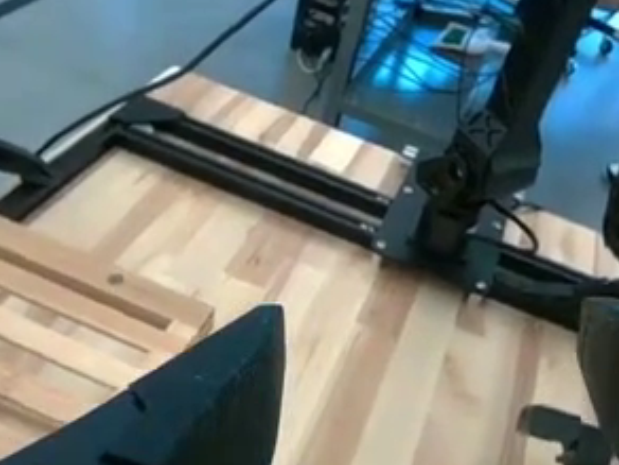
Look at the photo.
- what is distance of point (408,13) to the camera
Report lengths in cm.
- 257.1 centimetres
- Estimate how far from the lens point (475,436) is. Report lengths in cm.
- 56.5 centimetres
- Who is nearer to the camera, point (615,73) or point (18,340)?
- Point (18,340)
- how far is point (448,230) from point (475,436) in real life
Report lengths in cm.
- 19.6 centimetres
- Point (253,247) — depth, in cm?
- 68.1 centimetres
